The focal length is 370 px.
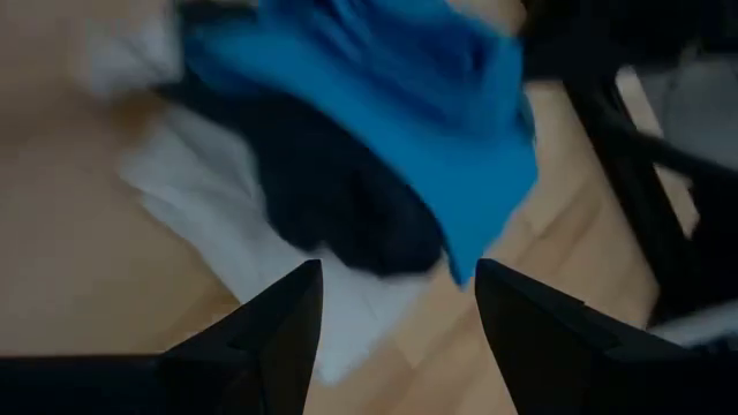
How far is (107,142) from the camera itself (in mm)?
203

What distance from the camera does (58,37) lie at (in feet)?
0.650

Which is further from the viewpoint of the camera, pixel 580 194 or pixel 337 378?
pixel 580 194

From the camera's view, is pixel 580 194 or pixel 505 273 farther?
pixel 580 194

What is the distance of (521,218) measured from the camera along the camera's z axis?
37.0 cm

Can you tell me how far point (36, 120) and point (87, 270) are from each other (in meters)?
0.081

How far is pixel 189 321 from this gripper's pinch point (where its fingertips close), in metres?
0.159

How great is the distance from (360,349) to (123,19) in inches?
10.01

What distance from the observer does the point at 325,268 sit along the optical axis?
255mm

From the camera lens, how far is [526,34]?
272 mm

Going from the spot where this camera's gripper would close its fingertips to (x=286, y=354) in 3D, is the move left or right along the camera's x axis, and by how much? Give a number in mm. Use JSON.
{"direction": "left", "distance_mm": 27}

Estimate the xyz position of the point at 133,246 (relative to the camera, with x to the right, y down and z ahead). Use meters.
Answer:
(-0.131, 0.019, 0.203)

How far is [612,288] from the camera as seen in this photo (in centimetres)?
43.7

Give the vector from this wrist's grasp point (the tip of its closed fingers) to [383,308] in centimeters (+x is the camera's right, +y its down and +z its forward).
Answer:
(-0.2, 5.2, 16.6)

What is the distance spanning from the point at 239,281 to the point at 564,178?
0.361m

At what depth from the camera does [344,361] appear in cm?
25.4

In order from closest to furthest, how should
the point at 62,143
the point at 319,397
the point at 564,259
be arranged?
the point at 62,143
the point at 319,397
the point at 564,259

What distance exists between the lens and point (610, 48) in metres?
0.208

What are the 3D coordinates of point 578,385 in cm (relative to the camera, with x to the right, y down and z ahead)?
(3.5, 3.0, 6.3)

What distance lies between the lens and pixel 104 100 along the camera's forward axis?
0.205m

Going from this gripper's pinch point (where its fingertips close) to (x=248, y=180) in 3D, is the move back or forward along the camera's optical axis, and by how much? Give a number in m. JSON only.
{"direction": "forward", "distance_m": 0.127}

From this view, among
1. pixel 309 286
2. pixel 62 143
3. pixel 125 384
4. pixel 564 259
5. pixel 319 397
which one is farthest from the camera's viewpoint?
pixel 564 259

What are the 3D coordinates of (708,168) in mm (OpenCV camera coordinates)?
(364, -46, 399)

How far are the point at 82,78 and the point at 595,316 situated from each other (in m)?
0.256

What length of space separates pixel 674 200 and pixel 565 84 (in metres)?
0.242

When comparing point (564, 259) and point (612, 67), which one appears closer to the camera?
point (612, 67)

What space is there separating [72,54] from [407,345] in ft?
0.912
